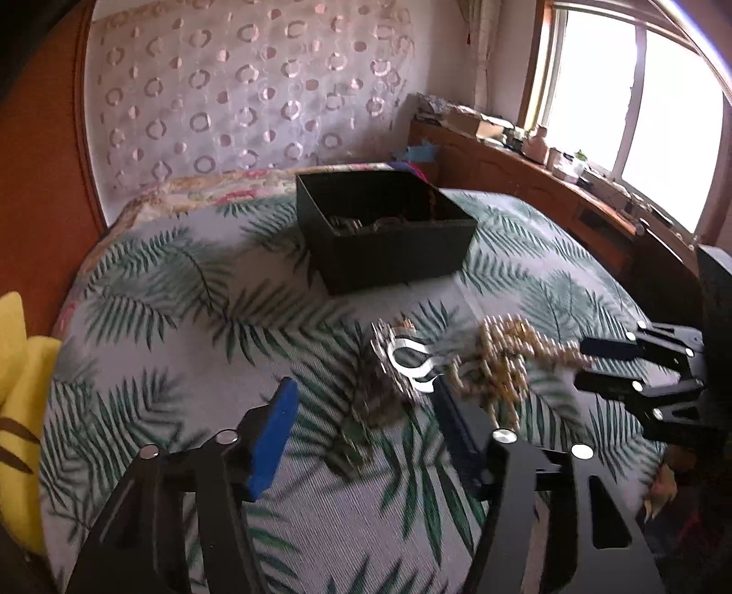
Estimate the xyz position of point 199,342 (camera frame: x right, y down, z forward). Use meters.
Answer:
(-0.113, 0.022, 0.167)

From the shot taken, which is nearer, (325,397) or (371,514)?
(371,514)

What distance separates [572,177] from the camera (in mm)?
1049

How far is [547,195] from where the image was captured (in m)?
1.11

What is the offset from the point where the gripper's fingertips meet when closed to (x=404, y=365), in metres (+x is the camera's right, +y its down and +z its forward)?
(0.025, 0.000, 0.045)

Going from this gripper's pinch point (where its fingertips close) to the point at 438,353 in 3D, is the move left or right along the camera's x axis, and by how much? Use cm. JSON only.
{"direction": "right", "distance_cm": 4.9}

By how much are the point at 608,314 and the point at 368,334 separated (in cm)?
29.4

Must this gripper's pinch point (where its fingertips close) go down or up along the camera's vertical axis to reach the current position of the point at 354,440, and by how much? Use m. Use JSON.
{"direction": "down", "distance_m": 0.034}

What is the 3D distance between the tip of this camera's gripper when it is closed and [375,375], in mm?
38

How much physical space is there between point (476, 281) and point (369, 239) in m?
0.12

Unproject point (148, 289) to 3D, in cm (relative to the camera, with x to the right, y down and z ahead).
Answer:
(-19.2, -1.9, 19.4)

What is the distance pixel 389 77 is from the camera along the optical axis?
5.032 feet

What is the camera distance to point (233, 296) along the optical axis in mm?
200

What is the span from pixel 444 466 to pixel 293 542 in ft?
0.29

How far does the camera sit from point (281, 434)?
3.51 inches

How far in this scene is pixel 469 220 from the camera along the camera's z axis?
219mm

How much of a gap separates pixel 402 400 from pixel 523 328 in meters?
0.11

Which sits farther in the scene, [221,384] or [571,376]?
[571,376]

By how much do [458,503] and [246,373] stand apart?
0.14 metres

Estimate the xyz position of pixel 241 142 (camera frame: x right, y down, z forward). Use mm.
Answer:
(-849, -1155, 1541)

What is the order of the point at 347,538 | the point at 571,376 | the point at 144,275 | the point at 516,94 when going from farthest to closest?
1. the point at 516,94
2. the point at 144,275
3. the point at 571,376
4. the point at 347,538

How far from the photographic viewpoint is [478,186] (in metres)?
1.52

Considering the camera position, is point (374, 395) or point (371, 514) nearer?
point (371, 514)

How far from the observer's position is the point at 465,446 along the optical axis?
0.234 ft

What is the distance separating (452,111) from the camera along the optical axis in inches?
59.05

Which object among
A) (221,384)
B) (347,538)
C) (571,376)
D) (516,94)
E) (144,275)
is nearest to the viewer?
(347,538)

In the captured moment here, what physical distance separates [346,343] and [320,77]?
204.4cm
